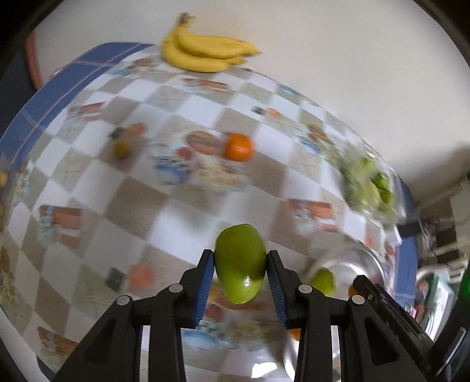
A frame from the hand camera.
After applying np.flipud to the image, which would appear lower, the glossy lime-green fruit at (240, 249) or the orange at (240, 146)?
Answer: the orange
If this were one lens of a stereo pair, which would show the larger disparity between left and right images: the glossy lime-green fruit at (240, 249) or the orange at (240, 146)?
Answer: the glossy lime-green fruit
